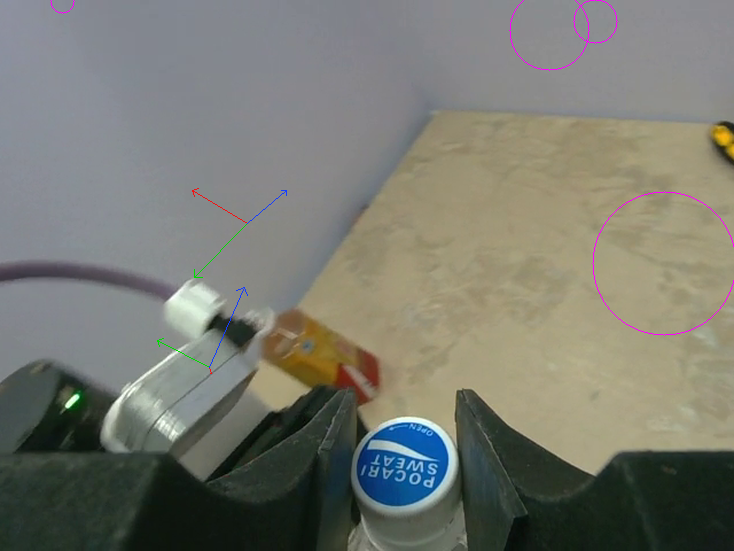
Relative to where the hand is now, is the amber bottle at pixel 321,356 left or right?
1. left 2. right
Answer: 1
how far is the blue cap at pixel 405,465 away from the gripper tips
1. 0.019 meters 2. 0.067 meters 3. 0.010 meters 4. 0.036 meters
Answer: 4
